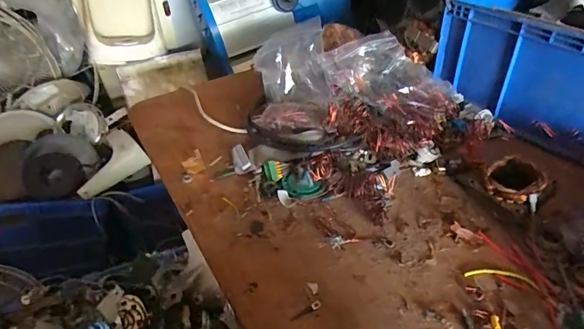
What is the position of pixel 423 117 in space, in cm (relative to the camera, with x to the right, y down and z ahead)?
(22.6, -8.0, 66.4)

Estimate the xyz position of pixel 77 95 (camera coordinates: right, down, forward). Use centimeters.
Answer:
(-67.6, -21.9, 126.3)

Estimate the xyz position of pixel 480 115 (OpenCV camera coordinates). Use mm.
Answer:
(318, -83, 646)

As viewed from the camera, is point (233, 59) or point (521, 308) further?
point (233, 59)

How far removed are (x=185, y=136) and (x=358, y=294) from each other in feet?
1.310

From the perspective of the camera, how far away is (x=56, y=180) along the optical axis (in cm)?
109.1

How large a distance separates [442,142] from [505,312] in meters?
0.297

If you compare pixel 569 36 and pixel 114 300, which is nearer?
pixel 569 36

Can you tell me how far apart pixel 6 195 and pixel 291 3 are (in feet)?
3.033

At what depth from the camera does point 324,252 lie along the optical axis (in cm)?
49.2

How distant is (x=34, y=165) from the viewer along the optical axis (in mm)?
1092

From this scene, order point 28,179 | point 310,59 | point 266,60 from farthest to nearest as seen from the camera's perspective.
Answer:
point 28,179, point 266,60, point 310,59

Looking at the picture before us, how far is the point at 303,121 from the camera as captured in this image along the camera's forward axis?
0.656 m

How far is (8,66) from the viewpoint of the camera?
1203mm

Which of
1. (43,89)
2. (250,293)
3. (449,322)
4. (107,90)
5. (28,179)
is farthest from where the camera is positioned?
(107,90)

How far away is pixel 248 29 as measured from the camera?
3.770 ft

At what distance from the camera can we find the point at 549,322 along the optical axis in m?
0.403

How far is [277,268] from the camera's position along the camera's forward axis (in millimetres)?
482

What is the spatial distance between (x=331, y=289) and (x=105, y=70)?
1.178 metres

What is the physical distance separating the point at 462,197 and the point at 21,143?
3.746ft

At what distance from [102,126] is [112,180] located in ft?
0.622

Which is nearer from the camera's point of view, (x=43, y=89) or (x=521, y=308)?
(x=521, y=308)

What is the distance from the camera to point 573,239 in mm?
445
